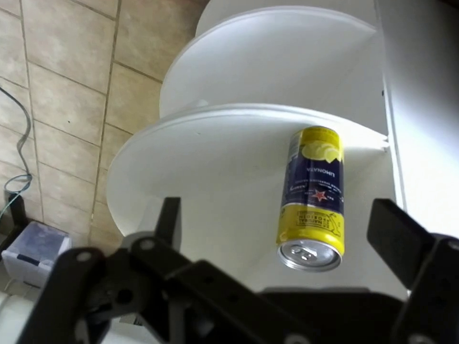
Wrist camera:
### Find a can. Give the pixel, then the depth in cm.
(312, 196), 31.0cm

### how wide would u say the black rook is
not in frame

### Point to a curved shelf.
(206, 176)

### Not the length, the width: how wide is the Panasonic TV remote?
can't see any Panasonic TV remote

